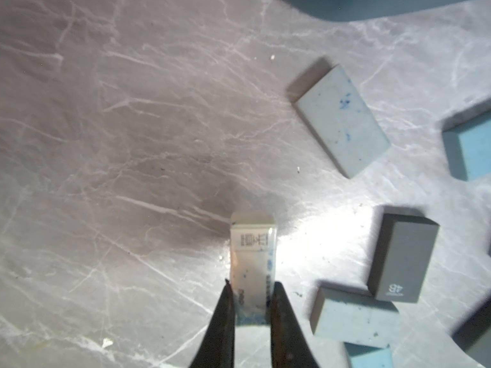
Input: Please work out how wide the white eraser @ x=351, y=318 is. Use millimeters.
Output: about 27 mm
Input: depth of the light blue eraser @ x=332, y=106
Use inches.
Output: about 3.8 in
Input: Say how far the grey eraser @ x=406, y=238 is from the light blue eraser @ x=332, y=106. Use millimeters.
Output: about 75 mm
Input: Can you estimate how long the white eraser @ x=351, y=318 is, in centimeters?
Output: about 4.6 cm
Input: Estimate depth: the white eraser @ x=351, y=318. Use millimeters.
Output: about 120 mm
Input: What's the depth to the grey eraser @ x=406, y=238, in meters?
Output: about 0.111 m
